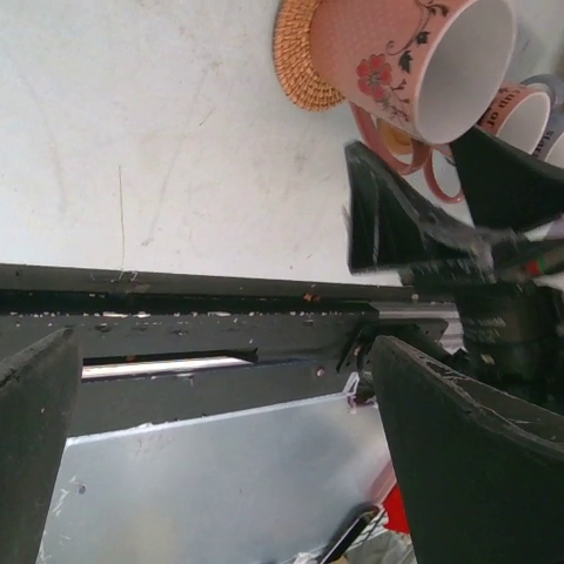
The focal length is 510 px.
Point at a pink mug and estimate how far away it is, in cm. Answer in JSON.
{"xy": [411, 55], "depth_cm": 25.7}
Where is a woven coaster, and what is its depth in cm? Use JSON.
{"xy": [308, 91], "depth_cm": 35.6}
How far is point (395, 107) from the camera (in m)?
0.279
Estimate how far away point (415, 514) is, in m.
0.113
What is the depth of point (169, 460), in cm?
50.7
